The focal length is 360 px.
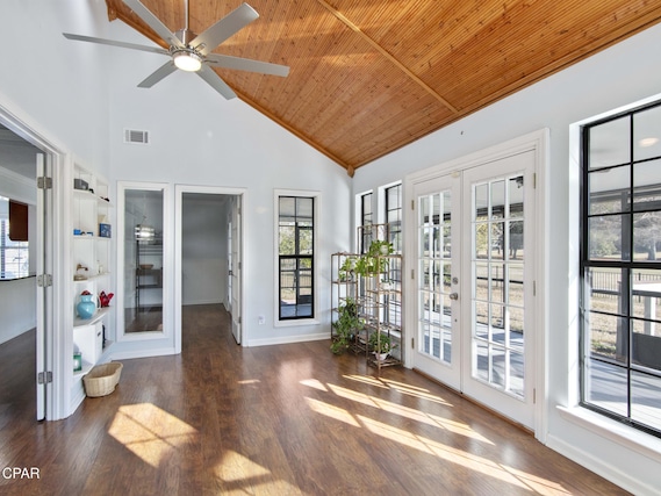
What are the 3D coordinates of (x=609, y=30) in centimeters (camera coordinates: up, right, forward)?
(136, 175, 228)

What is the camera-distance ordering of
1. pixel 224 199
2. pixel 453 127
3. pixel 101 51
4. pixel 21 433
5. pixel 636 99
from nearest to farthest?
pixel 636 99 < pixel 21 433 < pixel 453 127 < pixel 101 51 < pixel 224 199

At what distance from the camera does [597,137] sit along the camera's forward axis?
2.52 m

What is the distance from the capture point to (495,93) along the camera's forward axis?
319 cm

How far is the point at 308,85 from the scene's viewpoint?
4.49 meters

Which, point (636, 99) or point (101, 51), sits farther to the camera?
point (101, 51)

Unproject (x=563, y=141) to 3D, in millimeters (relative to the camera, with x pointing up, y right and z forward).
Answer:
(770, 1681, 2618)

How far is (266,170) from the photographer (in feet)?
18.3

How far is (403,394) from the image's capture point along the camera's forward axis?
3.68 meters

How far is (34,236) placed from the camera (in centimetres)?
647

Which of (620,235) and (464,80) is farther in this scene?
(464,80)

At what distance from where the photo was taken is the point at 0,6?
2.18 m

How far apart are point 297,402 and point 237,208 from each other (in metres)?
3.32

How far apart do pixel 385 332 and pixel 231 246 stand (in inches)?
129

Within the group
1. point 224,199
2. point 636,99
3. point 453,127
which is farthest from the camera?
point 224,199

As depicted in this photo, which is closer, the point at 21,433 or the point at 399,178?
the point at 21,433

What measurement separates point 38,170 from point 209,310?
5657 mm

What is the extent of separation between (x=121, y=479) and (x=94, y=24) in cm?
467

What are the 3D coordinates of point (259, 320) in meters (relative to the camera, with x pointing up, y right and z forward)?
(-1.10, -1.09, 5.53)

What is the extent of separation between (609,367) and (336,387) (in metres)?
2.40

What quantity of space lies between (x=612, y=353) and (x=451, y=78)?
8.36 ft

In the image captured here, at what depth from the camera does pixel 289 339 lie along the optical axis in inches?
223

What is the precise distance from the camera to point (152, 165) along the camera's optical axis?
4.99 metres
